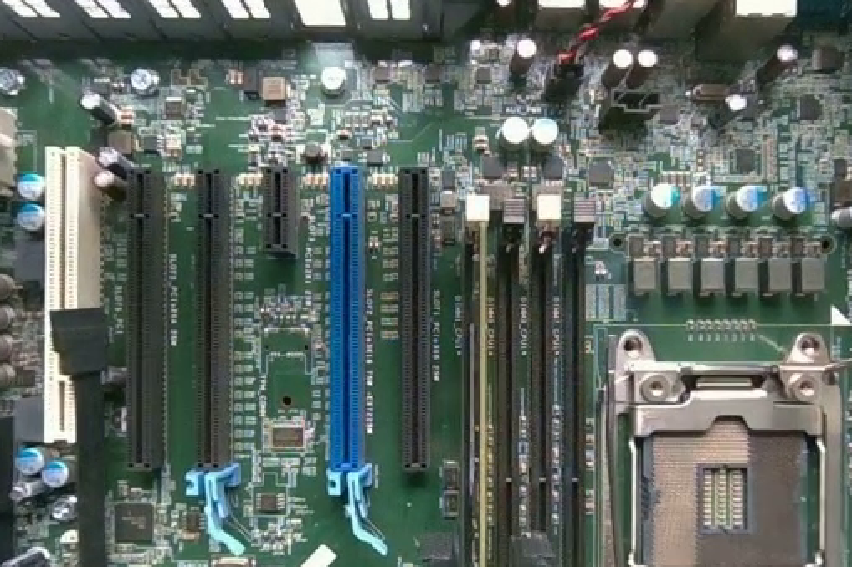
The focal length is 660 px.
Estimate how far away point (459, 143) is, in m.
0.209
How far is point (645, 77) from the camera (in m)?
0.203
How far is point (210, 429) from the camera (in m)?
0.199
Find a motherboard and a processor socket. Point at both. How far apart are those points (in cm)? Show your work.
Motherboard: at (543, 300), depth ≈ 20.8 cm
Processor socket: at (725, 497), depth ≈ 20.7 cm
Offset in the image plane ≈ 8.5 cm
Depth offset = 20.8 − 20.7 = 0.1 cm
Total distance = √(offset in the image plane² + depth offset²) = √(8.5² + 0.1²) = 8.5 cm
